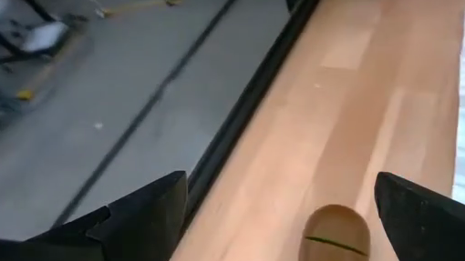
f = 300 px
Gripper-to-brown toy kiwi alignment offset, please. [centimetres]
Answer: 4.3 right and 9.3 down
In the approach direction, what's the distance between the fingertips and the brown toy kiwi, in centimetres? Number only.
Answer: 6.7
